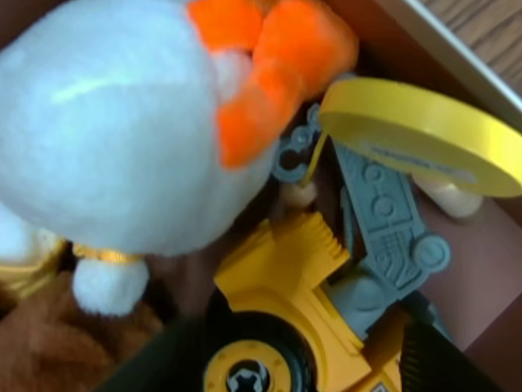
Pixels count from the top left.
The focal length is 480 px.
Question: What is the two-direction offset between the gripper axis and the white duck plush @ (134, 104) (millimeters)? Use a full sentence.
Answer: In the gripper frame, pointing the fingers straight at the white duck plush @ (134, 104) calls for a shift of 39 millimetres left and 36 millimetres up.

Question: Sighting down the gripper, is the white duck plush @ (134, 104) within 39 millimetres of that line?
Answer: No

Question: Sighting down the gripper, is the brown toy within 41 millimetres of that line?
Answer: No

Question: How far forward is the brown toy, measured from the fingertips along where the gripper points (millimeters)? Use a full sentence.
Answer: The gripper's remaining advance to be level with the brown toy is 21 millimetres.

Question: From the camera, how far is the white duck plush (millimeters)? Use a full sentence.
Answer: The camera is separated from the white duck plush by 111 millimetres.

